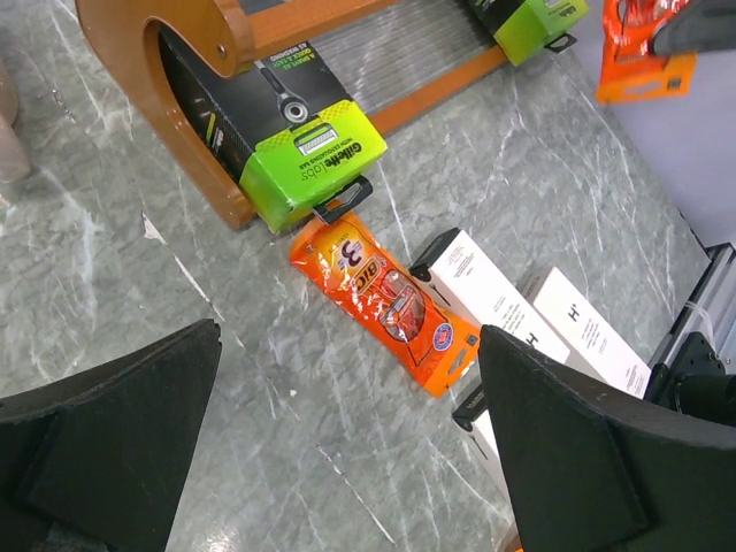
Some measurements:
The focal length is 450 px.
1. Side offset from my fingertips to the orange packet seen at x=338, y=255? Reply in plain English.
It comes to 2 cm to the left.
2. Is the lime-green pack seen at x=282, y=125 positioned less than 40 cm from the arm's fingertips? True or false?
true
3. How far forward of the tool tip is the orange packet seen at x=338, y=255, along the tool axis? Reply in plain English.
It's 17 cm.
